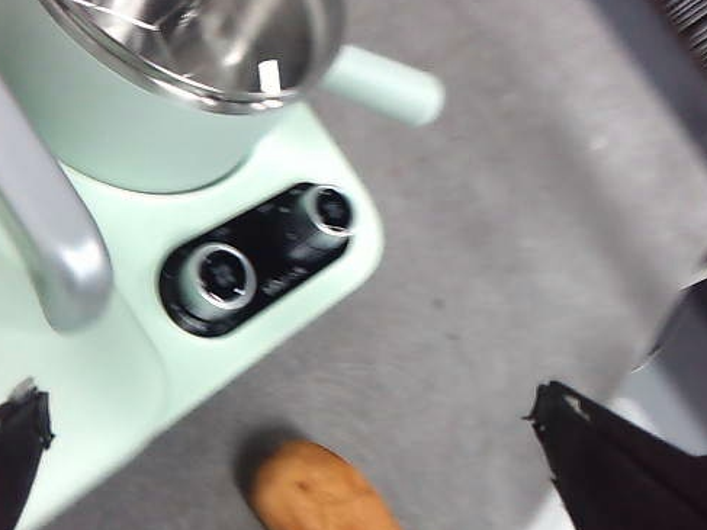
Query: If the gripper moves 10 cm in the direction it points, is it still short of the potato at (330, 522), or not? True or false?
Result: true
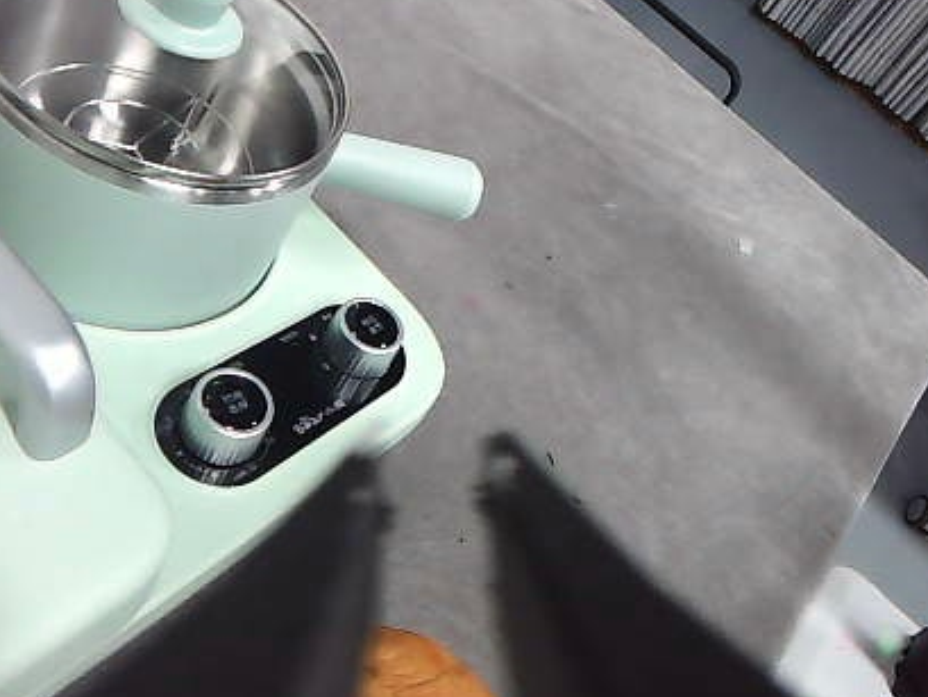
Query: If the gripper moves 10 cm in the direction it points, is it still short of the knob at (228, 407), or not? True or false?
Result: true
